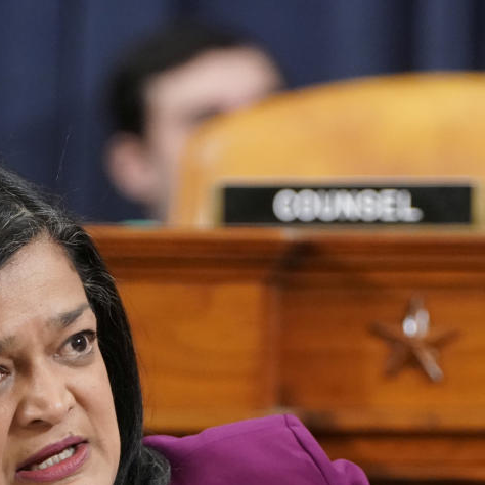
Operator: What's the camera depth reading for the black nameplate with white text at (347, 204) (cm)?
Robot: 341 centimeters
Operator: So how long's the black nameplate with white text at (347, 204) (cm)?
Robot: 33 centimeters
